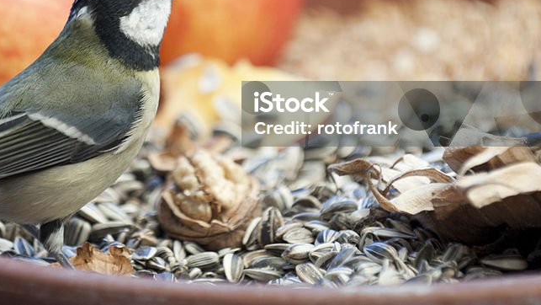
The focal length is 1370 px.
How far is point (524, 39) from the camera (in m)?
0.493
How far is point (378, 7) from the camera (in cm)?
54.2
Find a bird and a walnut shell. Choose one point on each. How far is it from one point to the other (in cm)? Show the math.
Bird: at (39, 118), depth ≈ 33.1 cm
Walnut shell: at (208, 200), depth ≈ 35.5 cm
Offset across the image ≈ 4.8 cm
Depth offset = 35.5 − 33.1 = 2.4 cm
Distance = √(offset across the image² + depth offset²) = √(4.8² + 2.4²) = 5.4 cm
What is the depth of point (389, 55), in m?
0.505
